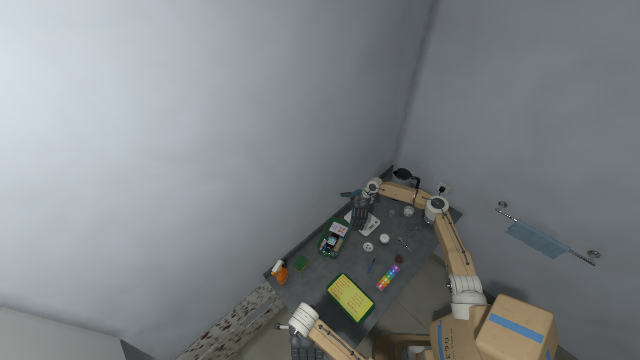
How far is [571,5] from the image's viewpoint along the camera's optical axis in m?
0.90

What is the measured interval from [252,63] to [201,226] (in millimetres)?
617

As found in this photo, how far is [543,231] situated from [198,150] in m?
1.85

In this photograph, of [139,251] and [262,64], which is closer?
[262,64]

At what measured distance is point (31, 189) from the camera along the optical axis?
0.53 meters

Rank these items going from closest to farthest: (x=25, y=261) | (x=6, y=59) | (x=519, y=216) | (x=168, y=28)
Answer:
(x=6, y=59), (x=168, y=28), (x=25, y=261), (x=519, y=216)

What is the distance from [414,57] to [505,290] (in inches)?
73.20

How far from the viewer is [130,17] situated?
0.49m

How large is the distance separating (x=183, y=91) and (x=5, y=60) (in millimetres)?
285

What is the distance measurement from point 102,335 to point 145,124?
0.81 m

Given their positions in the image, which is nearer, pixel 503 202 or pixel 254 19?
pixel 254 19

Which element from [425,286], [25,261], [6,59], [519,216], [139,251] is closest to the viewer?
[6,59]

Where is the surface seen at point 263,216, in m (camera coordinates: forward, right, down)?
(1.177, -0.272, 0.176)

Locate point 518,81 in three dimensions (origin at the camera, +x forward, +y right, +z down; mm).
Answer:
(1131, 920, -456)

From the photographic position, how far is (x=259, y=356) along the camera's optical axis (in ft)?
6.21

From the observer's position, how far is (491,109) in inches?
50.27

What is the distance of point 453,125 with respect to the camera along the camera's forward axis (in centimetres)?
147.7

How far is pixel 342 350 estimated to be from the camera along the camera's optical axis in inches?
28.31

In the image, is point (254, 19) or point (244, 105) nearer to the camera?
point (254, 19)

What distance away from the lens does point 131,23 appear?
0.50m

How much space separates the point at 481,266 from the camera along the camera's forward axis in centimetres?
193.5

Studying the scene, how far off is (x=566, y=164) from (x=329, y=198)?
1204 millimetres

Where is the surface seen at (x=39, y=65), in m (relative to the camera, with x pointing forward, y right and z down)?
(0.445, -0.512, -0.209)
